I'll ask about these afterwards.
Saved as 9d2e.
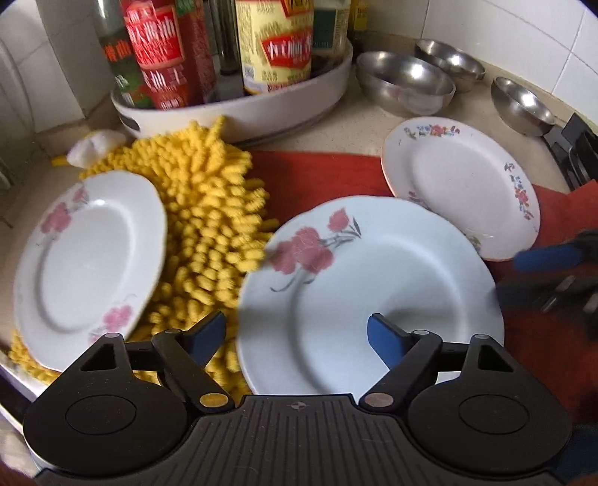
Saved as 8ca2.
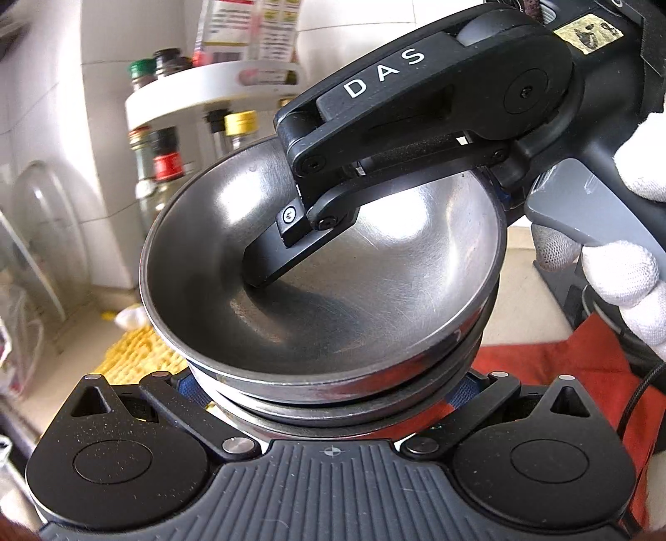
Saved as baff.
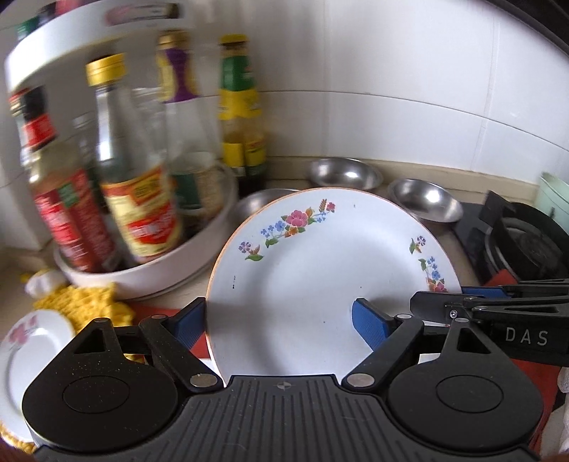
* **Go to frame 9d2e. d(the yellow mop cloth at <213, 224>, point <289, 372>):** 106 millimetres
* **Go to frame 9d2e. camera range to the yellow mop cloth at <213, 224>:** 183 millimetres
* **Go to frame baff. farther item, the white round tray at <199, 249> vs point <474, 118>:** Point <474, 118>
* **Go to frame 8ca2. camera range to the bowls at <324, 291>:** 138 millimetres
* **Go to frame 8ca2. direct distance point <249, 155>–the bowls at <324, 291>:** 72 millimetres
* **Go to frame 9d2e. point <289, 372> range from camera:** 144 millimetres
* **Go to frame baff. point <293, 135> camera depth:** 439 millimetres
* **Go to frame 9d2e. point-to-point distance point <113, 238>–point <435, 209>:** 257 millimetres
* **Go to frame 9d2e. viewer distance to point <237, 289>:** 166 millimetres
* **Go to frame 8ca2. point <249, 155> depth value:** 135 millimetres
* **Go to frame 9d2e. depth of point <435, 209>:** 207 millimetres
